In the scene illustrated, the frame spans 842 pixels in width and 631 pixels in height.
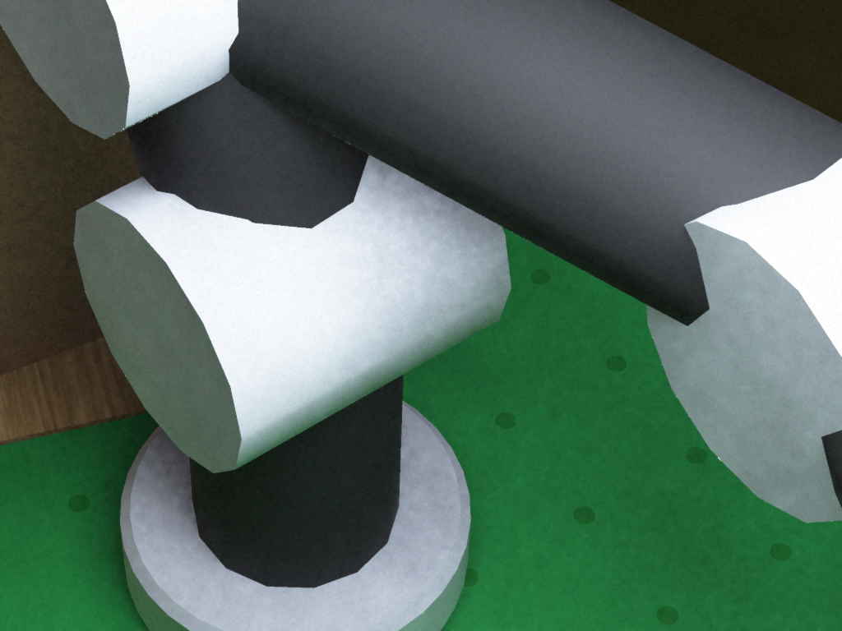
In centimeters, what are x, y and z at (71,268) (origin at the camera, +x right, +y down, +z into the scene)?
(-13.9, -1.9, 107.0)

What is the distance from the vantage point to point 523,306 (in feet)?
3.710

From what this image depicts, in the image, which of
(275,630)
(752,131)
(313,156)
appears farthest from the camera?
(275,630)

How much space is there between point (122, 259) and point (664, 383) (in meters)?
0.303

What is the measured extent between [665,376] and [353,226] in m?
0.274

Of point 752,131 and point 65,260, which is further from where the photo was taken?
point 65,260

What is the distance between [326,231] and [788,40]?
141.0 centimetres

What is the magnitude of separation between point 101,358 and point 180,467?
9.2 centimetres

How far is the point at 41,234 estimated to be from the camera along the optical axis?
104.7 cm

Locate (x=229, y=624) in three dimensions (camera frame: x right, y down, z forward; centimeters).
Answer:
(-7.0, 11.3, 98.7)

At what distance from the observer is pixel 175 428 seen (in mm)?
919

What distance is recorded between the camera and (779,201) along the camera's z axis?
0.786 metres

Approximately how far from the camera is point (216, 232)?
2.812 ft

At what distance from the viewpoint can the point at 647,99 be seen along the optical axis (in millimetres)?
798

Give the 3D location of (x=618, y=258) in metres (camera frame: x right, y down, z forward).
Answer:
(0.059, -0.017, 0.809)

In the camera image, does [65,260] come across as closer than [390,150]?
No

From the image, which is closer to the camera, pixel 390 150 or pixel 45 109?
pixel 390 150

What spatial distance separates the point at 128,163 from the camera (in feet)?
3.418

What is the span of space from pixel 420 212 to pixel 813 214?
152 mm

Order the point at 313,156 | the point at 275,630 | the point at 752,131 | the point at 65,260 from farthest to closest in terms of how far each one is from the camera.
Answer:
the point at 65,260 > the point at 275,630 > the point at 313,156 > the point at 752,131

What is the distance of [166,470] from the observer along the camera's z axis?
1.030 meters

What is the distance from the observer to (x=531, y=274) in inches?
44.97

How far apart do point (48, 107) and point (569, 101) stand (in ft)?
0.887
